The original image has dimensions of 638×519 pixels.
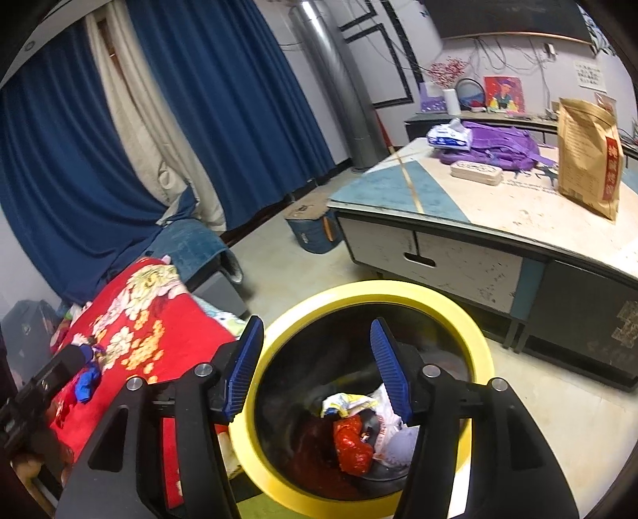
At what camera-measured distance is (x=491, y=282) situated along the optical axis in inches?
18.84

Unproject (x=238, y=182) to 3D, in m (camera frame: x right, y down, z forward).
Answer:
(-0.631, -0.639, 1.813)

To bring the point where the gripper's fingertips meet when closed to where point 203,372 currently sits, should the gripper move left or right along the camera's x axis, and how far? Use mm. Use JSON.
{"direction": "left", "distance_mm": 41}

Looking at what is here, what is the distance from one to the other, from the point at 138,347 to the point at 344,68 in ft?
7.493

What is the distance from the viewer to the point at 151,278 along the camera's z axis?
407 millimetres

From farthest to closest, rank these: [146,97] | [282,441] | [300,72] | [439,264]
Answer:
[300,72]
[146,97]
[439,264]
[282,441]

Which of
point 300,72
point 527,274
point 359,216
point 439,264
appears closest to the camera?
point 527,274

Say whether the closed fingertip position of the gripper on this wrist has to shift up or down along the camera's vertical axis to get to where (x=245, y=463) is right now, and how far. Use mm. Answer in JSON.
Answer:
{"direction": "down", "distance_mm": 153}

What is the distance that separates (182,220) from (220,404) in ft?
5.103

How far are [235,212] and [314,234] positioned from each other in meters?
0.903

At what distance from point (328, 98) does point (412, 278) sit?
205.6 cm

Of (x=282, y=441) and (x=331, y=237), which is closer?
(x=282, y=441)

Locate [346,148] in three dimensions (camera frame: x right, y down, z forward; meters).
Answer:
(0.298, -1.167, 2.309)

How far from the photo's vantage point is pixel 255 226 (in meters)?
2.075

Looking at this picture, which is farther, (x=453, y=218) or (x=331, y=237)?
(x=331, y=237)

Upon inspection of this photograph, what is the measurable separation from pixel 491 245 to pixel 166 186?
5.783 feet

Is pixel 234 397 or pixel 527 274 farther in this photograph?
pixel 527 274

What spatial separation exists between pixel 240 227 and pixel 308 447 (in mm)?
1896

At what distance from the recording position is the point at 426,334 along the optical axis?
0.268 m

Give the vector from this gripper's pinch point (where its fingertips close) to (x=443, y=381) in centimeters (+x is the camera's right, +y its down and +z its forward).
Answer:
(4.1, 0.3, -6.2)

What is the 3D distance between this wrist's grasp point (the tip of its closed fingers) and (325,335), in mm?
211

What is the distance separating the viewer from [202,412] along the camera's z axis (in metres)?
0.056

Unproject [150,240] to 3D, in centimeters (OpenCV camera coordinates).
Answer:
(-112.5, -14.9, 136.6)

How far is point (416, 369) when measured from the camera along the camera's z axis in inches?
3.03

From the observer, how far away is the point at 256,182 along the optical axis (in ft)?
6.191

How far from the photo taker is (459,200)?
51.7cm

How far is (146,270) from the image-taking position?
530 millimetres
